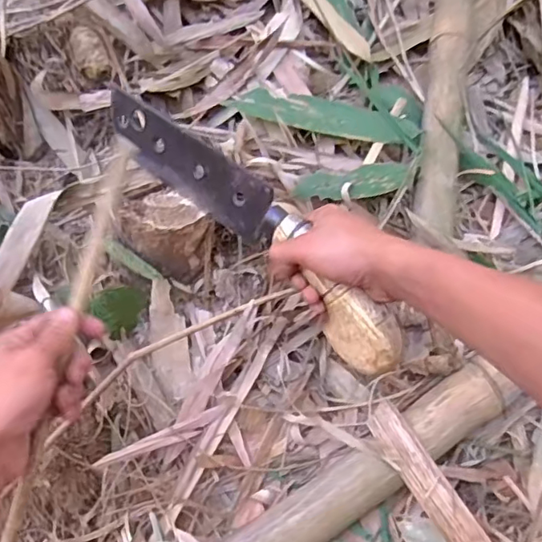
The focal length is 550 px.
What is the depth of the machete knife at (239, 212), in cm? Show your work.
Opposite edges: (113, 86), (401, 361)
Physical size across the view ≈ 37.8 cm
Apparent size = √((401 - 113)² + (361 - 86)²) = 398 px
Depth = focal length · physical size / apparent size = 550 · 37.8 / 398 = 52.2 cm
